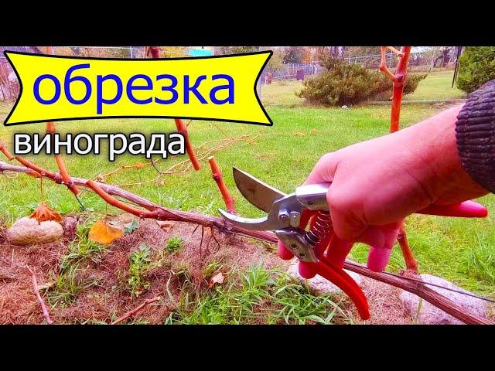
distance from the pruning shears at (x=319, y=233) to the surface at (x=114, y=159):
8.3 inches
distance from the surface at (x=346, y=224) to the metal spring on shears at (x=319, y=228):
1.6 inches
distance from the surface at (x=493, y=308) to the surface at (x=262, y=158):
10.1 inches
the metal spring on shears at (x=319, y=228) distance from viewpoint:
13.9 inches
